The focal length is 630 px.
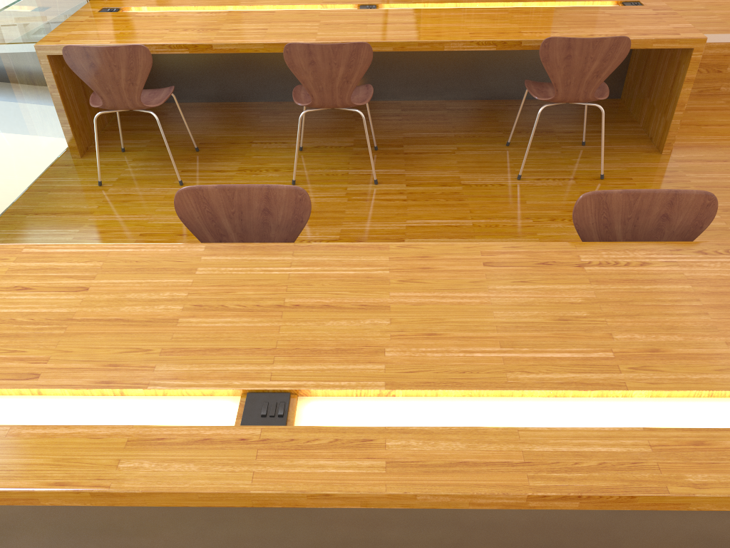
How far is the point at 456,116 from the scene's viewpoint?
373cm

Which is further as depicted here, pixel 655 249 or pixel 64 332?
pixel 655 249

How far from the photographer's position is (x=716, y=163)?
10.6 ft

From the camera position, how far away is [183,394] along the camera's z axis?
132cm

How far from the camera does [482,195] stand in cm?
303

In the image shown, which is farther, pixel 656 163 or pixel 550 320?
pixel 656 163

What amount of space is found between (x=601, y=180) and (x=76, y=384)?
8.60 feet

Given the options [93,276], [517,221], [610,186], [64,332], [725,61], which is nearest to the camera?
[64,332]

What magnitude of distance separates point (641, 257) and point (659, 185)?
165cm

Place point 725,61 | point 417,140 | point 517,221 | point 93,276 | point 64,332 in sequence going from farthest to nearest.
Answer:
1. point 725,61
2. point 417,140
3. point 517,221
4. point 93,276
5. point 64,332

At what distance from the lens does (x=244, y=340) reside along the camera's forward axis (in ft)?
4.66

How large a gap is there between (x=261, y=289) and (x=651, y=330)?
3.00 ft

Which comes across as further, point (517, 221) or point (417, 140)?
point (417, 140)

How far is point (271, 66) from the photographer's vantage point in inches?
150

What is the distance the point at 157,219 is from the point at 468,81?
80.6 inches

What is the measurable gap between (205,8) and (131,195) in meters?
1.18

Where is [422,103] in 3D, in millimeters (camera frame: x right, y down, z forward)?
(352, -1043, 3878)

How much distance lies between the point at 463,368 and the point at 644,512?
0.43 meters

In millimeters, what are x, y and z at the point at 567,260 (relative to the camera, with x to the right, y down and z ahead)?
(523, -36, 1632)

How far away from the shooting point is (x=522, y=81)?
12.6 ft

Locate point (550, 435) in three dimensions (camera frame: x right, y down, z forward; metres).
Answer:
(0.35, 0.31, 1.20)

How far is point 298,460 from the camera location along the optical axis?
46.1 inches

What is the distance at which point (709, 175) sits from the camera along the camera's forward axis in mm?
3140
